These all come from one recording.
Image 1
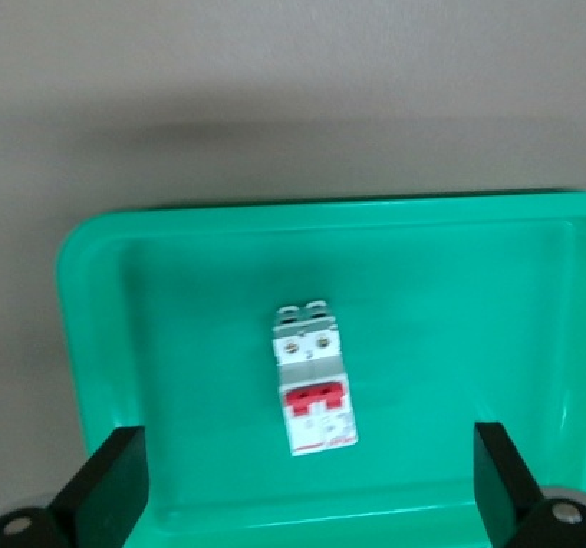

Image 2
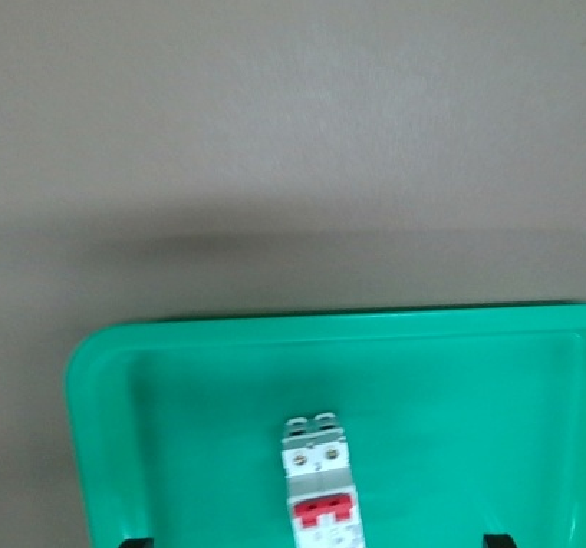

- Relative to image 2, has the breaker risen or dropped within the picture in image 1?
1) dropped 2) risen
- 2) risen
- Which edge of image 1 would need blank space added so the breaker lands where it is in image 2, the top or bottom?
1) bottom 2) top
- 2) top
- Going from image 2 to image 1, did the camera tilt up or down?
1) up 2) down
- 2) down
